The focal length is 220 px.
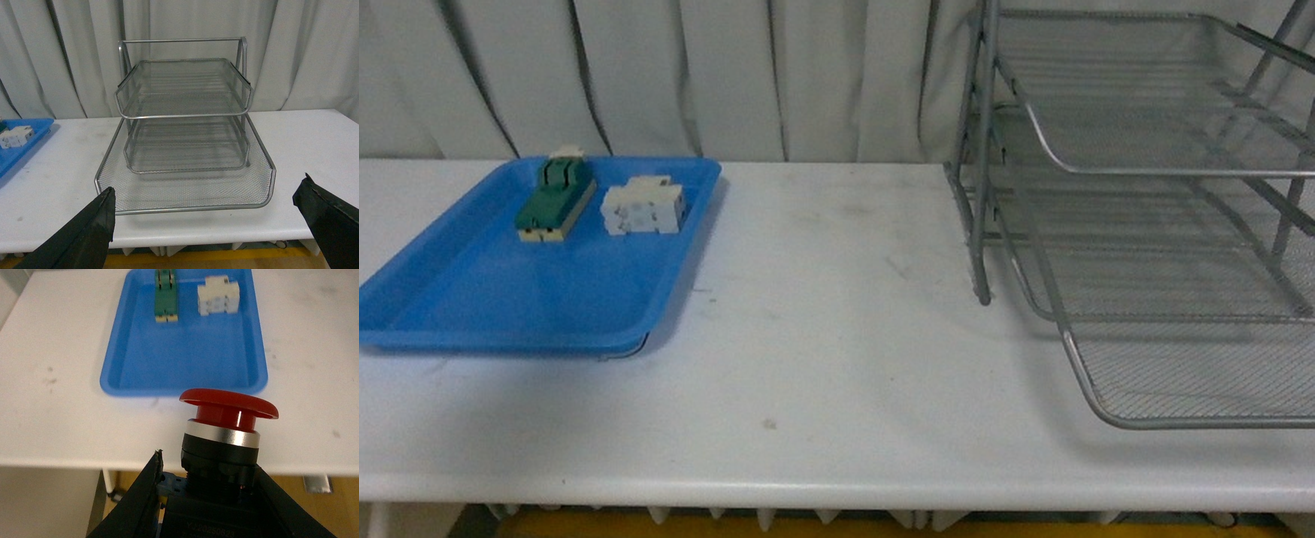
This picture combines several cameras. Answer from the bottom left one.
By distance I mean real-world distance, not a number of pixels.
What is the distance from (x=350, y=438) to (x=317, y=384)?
95 mm

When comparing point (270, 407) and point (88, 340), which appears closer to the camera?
point (270, 407)

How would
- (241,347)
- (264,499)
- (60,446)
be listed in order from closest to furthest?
(264,499), (60,446), (241,347)

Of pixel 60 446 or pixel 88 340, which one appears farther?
pixel 88 340

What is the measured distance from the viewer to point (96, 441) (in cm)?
35.0

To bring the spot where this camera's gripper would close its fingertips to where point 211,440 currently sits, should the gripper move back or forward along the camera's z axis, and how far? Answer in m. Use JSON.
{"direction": "back", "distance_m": 0.023}

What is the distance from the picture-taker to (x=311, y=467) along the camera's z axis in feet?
1.00

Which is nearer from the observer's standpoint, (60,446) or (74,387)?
(60,446)

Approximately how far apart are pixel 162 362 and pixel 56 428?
0.698 ft

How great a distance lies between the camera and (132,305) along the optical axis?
470 mm

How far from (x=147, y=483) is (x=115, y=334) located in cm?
38.8

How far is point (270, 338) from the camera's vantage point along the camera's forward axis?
1.341 ft

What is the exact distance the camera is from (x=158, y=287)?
0.45m

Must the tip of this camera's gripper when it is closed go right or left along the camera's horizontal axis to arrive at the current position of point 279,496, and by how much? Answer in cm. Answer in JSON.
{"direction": "right", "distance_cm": 2.5}

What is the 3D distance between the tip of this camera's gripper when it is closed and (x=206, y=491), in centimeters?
2.6

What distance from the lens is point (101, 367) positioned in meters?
0.41

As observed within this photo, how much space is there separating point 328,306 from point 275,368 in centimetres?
19.0

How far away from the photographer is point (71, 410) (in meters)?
0.38

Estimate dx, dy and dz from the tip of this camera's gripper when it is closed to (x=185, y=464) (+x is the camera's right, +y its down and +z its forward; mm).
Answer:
(-7, 0, -18)

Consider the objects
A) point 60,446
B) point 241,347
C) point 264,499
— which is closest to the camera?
point 264,499

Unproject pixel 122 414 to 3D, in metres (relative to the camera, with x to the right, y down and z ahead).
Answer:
(-0.092, 0.013, 0.367)

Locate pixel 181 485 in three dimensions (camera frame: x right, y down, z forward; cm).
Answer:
(0.1, 3.0, 8.3)

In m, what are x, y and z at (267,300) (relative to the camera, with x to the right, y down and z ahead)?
(0.179, -0.216, 0.452)

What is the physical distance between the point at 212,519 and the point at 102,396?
34.7 cm

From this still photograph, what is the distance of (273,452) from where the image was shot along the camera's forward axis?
31.8cm

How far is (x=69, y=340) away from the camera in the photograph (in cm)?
45.5

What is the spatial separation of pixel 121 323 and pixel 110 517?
1.403ft
